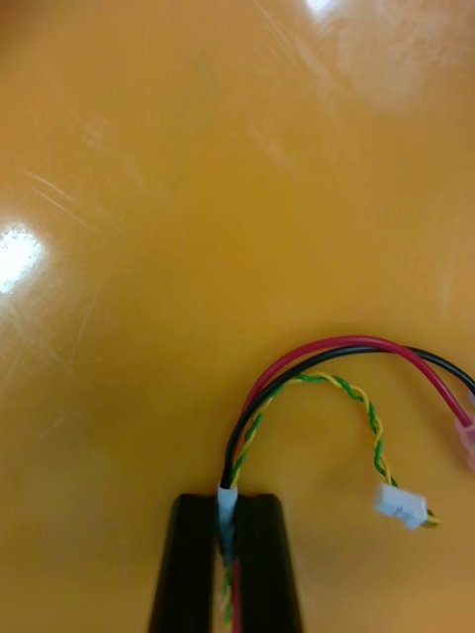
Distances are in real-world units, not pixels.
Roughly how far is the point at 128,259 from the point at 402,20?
0.066 metres

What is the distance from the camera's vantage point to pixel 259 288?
0.270 ft

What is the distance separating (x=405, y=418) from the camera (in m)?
0.092

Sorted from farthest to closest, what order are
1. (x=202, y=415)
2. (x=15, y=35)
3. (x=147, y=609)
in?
(x=147, y=609) > (x=202, y=415) > (x=15, y=35)

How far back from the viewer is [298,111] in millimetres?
72

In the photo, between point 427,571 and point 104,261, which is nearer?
point 104,261

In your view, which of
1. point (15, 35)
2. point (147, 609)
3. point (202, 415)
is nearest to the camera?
point (15, 35)

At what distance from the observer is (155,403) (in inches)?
3.59

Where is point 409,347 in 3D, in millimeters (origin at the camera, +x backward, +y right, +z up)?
(-85, 40, -7)

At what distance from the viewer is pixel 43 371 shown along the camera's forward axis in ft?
0.291

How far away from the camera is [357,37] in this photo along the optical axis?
6.8 centimetres

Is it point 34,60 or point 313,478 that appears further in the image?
point 313,478

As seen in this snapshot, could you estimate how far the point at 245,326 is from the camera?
85 millimetres

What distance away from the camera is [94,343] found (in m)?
0.087

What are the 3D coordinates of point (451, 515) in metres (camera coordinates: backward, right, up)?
(-0.102, 0.059, -0.053)

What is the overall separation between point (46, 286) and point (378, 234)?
7.0 cm

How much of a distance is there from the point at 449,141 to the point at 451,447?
0.230 ft

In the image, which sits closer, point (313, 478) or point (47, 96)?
point (47, 96)

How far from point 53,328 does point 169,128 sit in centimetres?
4.9

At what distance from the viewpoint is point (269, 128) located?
7.3 centimetres

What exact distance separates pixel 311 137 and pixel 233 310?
37 millimetres

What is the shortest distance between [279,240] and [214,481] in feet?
0.202

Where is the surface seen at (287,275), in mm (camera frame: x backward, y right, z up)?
(-82, 12, 8)
